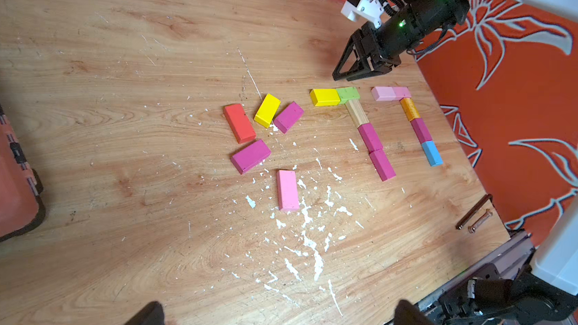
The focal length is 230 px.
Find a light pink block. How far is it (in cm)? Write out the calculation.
Position in the image: (288, 190)
Edges: (285, 169), (289, 211)
Size in the image = √((289 − 285)² + (211 − 169)²) = 42 px
Real size ≈ 6.4 cm
Depth = focal length × real size / size in the image = 230 × 6.4 / 42 = 35.0 cm
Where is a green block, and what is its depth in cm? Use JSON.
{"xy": [348, 94], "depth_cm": 49.9}
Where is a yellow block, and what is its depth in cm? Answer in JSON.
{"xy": [324, 97], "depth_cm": 46.4}
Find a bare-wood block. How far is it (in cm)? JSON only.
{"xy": [357, 112], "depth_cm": 49.7}
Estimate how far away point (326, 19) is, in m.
0.593
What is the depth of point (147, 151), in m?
0.317
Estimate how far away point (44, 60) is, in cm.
30.7
